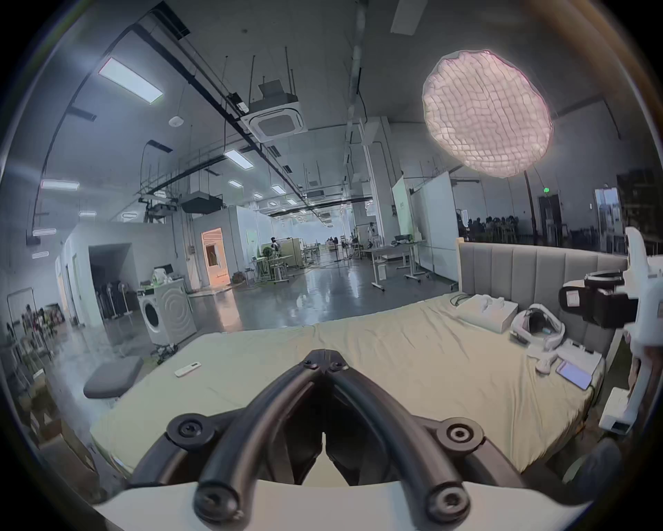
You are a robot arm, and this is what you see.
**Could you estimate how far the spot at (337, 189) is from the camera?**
279.4 inches

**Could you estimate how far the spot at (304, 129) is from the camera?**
126.8 inches

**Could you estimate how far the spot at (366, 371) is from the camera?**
25.9 inches

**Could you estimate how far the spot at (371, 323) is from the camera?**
42.0 inches

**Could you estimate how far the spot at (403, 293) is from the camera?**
115.9 inches

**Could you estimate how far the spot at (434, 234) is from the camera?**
132.9 inches

